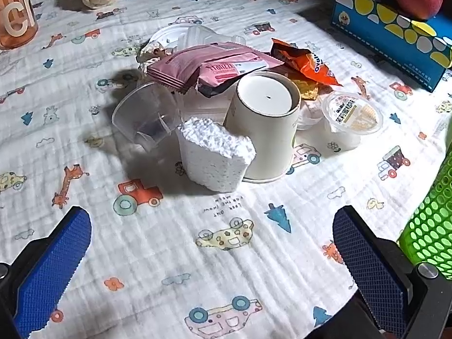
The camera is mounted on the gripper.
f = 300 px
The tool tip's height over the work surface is 11.6 cm.
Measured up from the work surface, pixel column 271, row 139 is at 5.7 cm.
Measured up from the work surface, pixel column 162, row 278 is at 0.0 cm.
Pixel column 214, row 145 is 5.9 cm above the work surface.
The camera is 23.7 cm above the work surface.
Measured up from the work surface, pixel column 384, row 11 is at 7.7 cm.
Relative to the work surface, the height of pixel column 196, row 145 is 5.8 cm.
